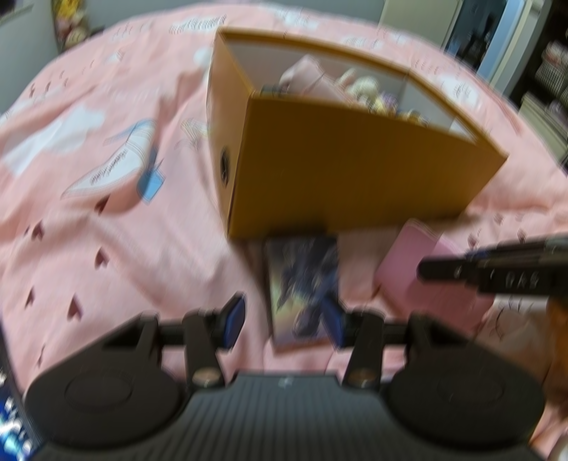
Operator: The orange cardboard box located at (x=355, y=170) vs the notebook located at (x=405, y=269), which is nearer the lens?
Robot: orange cardboard box
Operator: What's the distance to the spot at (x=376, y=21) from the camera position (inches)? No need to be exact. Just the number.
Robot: 62
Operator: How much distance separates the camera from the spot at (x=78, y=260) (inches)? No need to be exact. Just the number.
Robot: 5
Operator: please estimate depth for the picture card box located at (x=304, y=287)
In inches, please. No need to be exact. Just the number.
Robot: 8
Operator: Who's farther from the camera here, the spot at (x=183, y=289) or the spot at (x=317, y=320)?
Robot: spot at (x=317, y=320)
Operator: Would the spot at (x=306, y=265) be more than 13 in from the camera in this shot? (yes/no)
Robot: No
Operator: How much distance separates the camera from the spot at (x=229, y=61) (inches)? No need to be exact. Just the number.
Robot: 6
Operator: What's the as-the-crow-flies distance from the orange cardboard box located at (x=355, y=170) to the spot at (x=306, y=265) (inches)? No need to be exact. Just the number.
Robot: 3
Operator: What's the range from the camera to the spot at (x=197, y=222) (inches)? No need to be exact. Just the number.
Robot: 8
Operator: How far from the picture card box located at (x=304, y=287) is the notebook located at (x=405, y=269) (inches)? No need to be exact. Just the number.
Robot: 3
